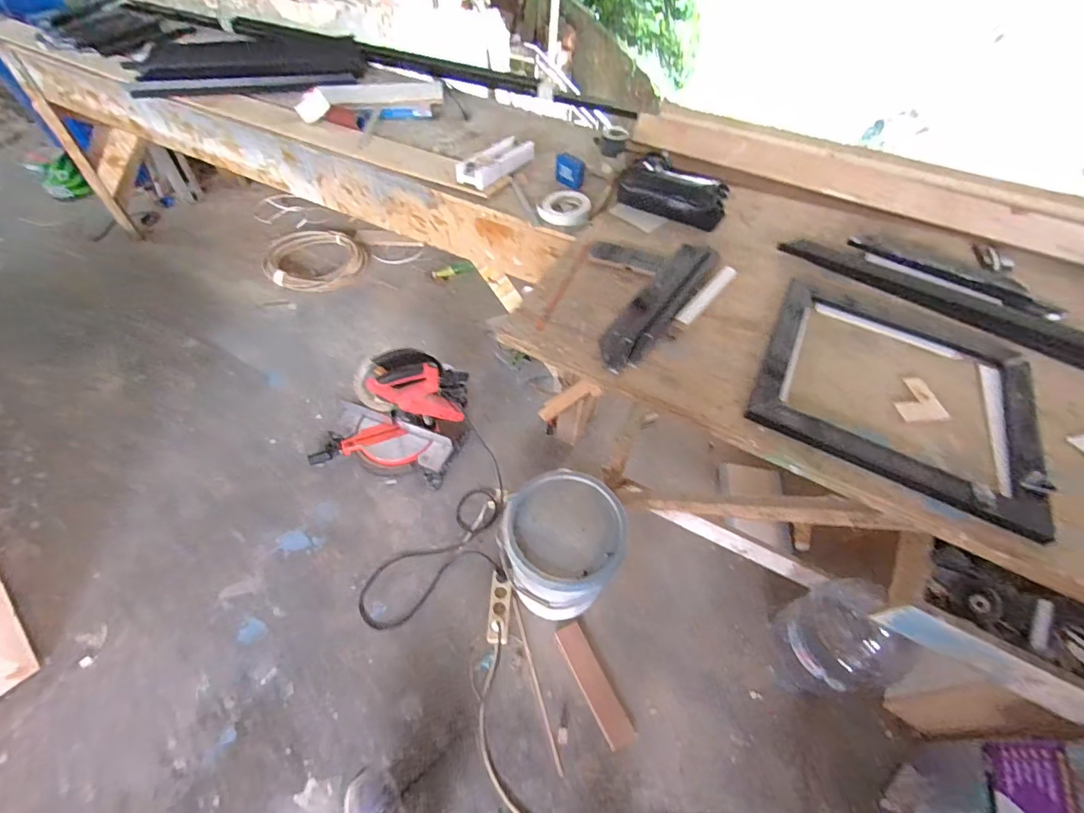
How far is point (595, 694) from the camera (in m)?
1.268
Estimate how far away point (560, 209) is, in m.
1.175
